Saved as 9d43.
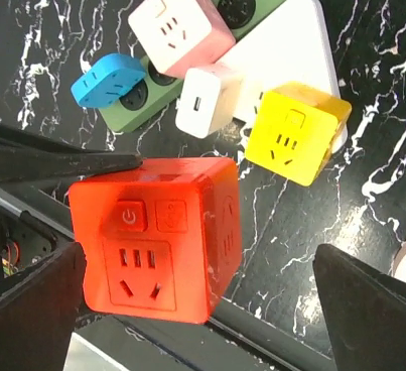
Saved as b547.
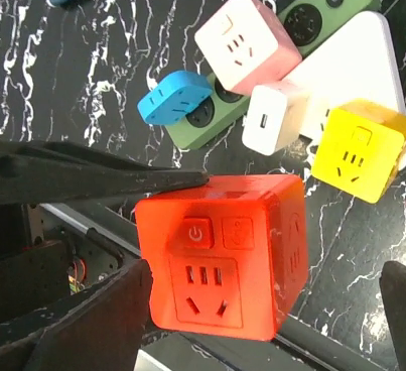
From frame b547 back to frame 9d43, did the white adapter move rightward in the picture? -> no
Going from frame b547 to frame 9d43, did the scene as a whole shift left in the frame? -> yes
